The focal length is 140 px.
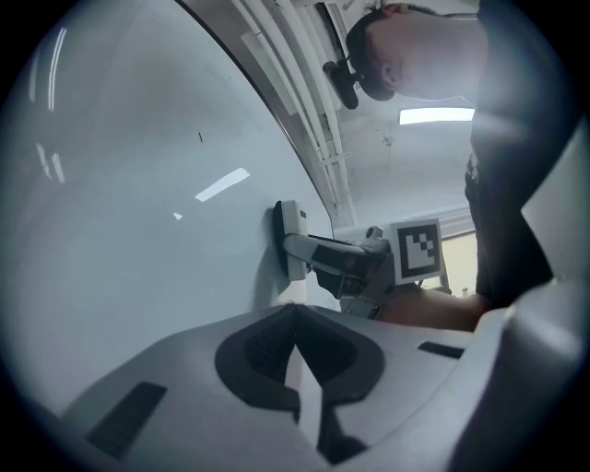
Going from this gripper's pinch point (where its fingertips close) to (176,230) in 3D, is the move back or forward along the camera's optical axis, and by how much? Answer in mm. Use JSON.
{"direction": "back", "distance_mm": 38}

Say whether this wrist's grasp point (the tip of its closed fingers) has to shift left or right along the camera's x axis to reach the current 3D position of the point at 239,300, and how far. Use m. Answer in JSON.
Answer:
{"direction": "left", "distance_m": 0.057}

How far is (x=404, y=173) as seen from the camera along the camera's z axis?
92.68 inches

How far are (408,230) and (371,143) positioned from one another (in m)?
2.714

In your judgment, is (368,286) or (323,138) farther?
(323,138)

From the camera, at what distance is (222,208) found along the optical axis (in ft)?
0.366

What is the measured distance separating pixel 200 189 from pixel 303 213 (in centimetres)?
13.3

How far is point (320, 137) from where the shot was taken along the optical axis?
1.496 meters

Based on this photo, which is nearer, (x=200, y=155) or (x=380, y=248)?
(x=200, y=155)

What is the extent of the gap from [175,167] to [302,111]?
167.6 centimetres

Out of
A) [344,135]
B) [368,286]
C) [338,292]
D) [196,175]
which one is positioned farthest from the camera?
[344,135]

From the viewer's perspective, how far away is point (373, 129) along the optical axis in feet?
5.688

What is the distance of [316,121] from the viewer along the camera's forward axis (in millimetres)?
1291

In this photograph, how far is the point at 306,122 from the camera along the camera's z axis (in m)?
1.286

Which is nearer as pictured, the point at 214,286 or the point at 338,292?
the point at 214,286

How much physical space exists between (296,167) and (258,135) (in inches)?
8.04

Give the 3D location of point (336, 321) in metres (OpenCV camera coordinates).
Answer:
(0.023, 0.048, 0.069)

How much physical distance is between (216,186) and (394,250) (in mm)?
170

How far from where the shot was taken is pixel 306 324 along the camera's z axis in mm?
87

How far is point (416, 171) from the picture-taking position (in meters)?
2.238

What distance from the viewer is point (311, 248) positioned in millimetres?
153

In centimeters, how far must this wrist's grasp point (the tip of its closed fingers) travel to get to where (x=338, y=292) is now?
8.3

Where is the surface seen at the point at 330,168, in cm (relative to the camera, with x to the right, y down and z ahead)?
(52.8, -103.3, 198.1)

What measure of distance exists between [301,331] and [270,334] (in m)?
0.033

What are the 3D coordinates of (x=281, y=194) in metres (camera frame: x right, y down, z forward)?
(-0.026, -0.073, 0.240)

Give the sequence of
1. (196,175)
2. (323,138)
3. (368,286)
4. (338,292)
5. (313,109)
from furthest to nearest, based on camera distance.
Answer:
(323,138) > (313,109) > (338,292) > (368,286) > (196,175)

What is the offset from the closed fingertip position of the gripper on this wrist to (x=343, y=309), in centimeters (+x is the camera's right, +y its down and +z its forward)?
(5.2, 4.0, 4.9)
